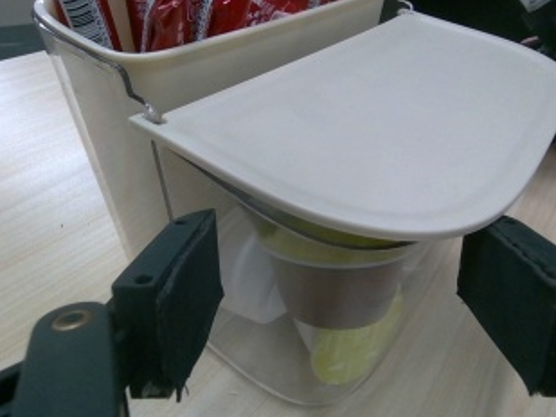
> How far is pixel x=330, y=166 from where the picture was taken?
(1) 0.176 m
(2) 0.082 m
2
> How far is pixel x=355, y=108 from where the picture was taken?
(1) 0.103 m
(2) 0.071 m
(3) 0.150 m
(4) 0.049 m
1
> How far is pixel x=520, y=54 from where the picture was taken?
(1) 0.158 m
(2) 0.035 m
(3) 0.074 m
1
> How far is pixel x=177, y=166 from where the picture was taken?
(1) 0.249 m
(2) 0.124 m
2
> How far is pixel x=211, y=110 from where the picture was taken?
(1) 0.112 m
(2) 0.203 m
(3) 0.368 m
1
